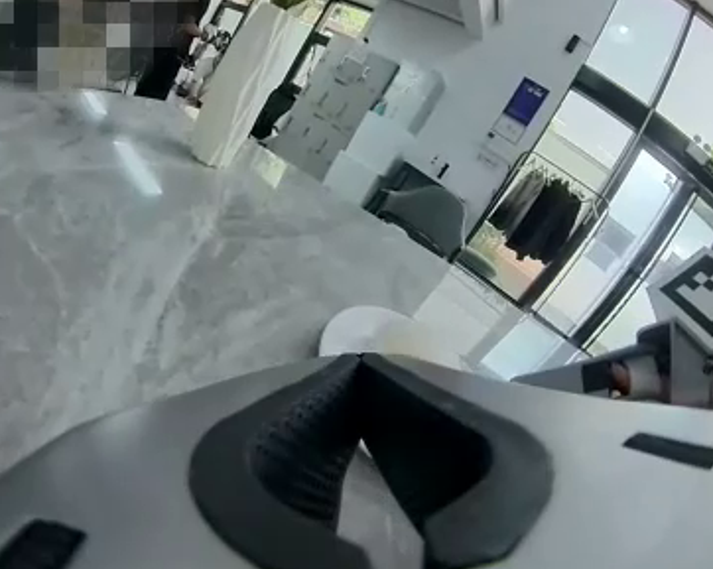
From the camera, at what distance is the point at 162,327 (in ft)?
0.511

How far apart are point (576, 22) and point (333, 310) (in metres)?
3.851

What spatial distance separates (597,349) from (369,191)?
3.258 m

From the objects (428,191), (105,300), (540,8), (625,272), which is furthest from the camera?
(625,272)

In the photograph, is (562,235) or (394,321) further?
(562,235)

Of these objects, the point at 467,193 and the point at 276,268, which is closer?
the point at 276,268

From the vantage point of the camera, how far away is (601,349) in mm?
3039

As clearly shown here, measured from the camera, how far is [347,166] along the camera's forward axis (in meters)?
2.827

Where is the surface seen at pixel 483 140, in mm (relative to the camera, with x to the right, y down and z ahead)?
(1321, -1422, 2658)

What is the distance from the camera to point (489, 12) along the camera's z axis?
6.466ft

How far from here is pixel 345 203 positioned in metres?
0.520

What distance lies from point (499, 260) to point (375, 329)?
11.006 feet

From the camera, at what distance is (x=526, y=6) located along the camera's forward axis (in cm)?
200.2

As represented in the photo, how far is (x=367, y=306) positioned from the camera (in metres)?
0.291

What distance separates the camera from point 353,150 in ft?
9.062

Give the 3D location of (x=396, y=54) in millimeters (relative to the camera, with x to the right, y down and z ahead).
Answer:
(472, -2567, 2689)

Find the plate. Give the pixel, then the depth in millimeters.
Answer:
[377,329], 266 millimeters

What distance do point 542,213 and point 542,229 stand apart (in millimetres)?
149
